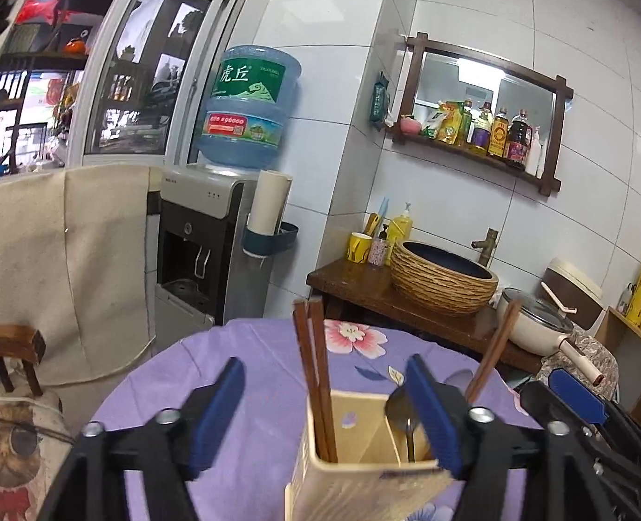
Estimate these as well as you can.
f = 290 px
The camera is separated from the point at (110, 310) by 75 centimetres.
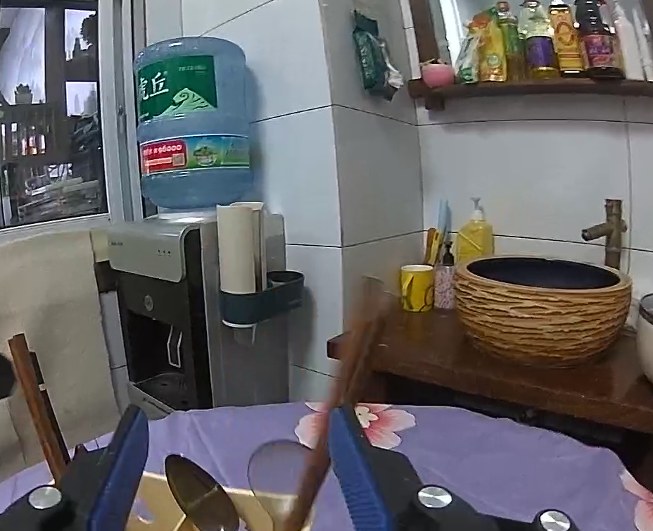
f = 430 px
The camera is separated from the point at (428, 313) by 104 centimetres.
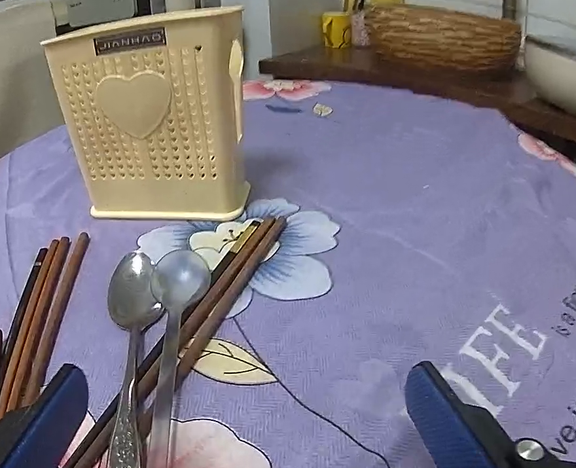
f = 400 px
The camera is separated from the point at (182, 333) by 21 centimetres.
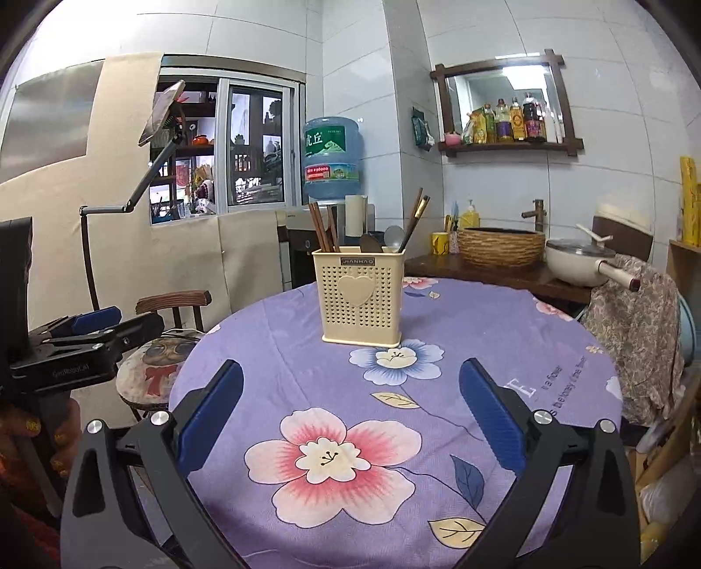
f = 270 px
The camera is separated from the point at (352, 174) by 113 centimetres.
